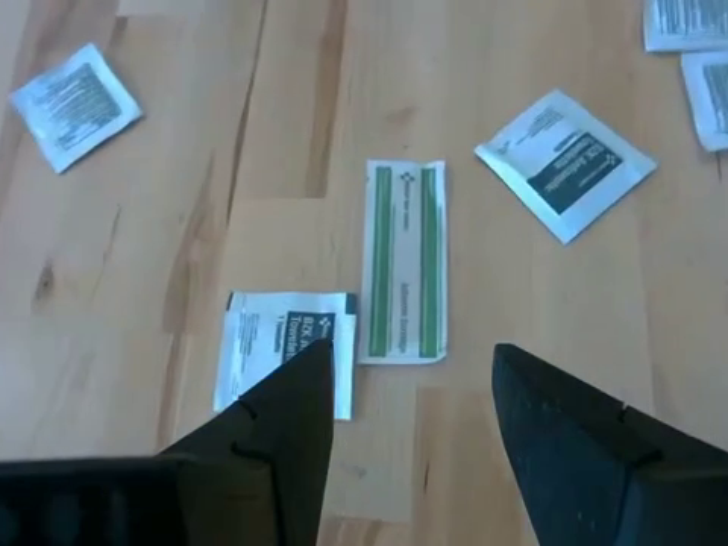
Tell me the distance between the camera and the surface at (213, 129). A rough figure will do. about 24 cm
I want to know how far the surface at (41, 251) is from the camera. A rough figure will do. about 23 cm
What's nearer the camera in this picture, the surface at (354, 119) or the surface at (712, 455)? the surface at (712, 455)
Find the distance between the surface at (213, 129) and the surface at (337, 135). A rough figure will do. about 6 cm
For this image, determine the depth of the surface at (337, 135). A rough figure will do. about 23 cm
